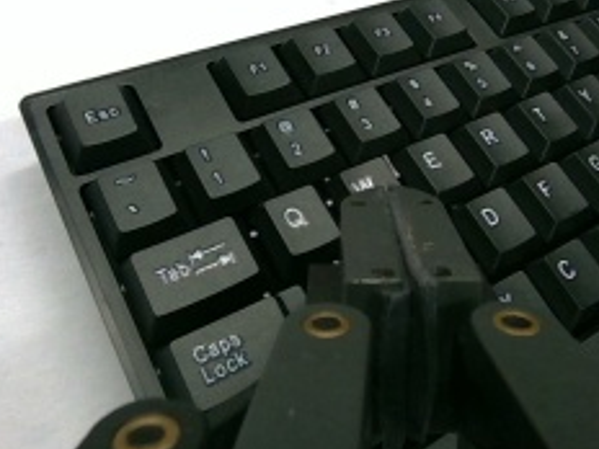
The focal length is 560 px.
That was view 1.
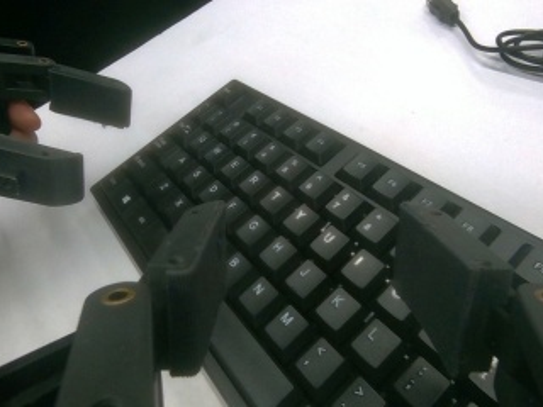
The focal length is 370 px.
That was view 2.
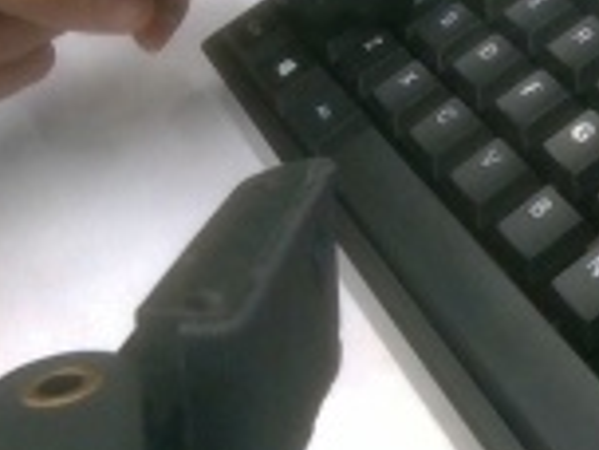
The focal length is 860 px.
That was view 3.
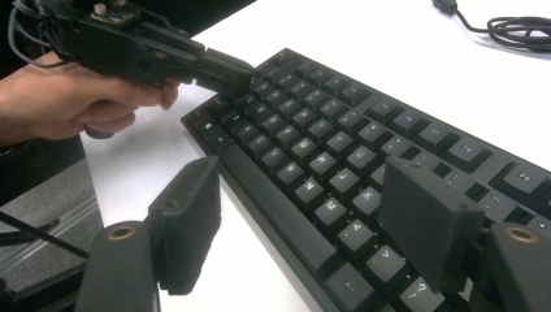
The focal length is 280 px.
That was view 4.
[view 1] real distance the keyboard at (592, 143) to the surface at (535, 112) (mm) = 17
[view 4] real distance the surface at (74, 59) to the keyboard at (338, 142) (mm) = 185
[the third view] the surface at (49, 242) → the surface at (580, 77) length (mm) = 158
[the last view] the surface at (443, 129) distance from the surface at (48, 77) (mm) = 268
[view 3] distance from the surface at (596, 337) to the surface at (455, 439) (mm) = 39
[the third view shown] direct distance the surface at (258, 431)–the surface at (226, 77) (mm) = 187
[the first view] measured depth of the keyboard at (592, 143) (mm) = 143
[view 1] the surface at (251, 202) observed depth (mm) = 125
